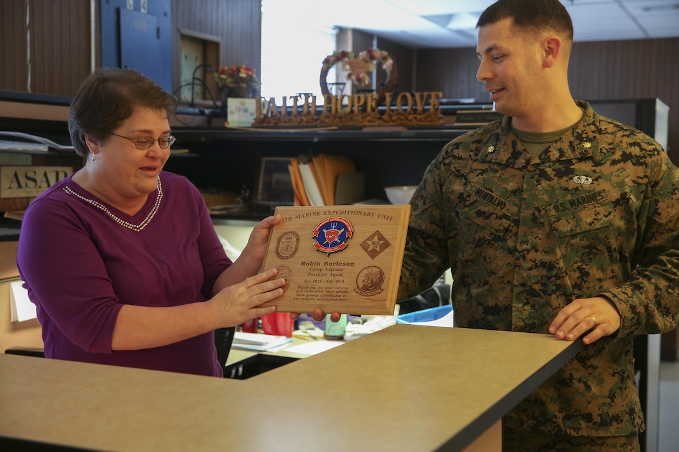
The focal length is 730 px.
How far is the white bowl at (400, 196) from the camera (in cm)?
304.0
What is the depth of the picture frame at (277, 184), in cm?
336.7
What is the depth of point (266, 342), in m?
2.840
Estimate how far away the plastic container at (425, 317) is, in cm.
284.2
